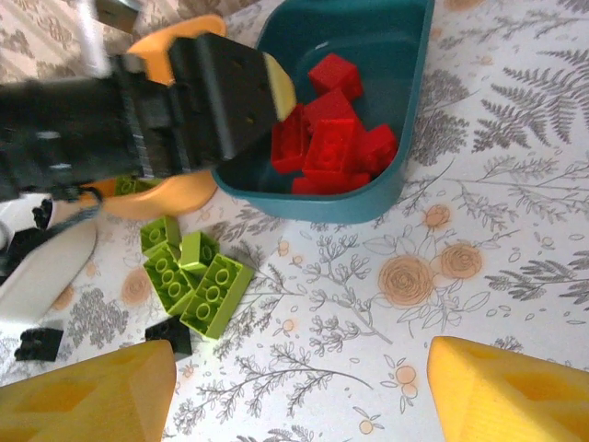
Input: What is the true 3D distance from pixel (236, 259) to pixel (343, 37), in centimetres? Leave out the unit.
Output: 26.6
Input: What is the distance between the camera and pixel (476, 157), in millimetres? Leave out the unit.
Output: 286
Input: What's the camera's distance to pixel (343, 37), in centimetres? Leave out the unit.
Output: 39.1
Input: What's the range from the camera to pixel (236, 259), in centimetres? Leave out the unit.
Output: 33.1
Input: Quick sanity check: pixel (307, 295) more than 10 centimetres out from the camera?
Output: Yes.
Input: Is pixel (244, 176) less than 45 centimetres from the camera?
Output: Yes.
